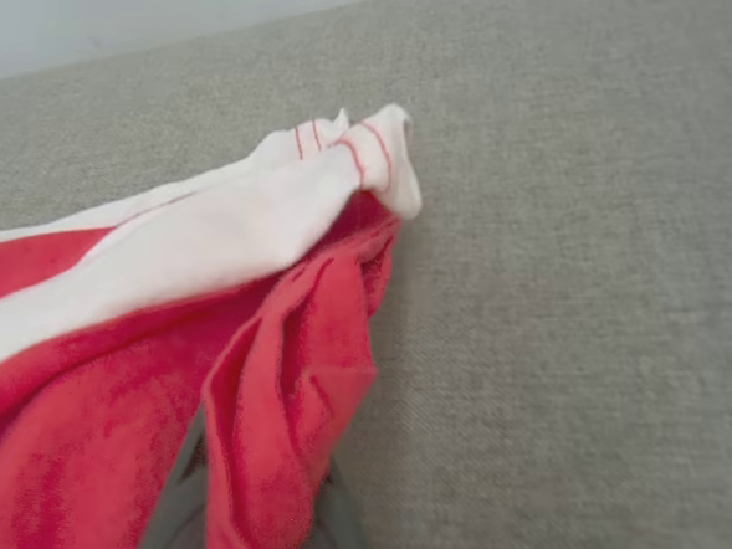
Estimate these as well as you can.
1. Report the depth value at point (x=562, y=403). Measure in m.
Roughly 0.119 m from the viewpoint.
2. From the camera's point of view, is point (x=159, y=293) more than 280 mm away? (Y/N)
N
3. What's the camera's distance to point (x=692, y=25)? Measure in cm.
Roughly 19.8 cm from the viewpoint.
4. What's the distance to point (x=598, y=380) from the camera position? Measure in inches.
Somewhere near 4.8 in.
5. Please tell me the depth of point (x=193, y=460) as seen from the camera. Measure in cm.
It's roughly 7.8 cm from the lens.
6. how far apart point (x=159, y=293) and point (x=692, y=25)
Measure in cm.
They're about 17.1 cm apart.
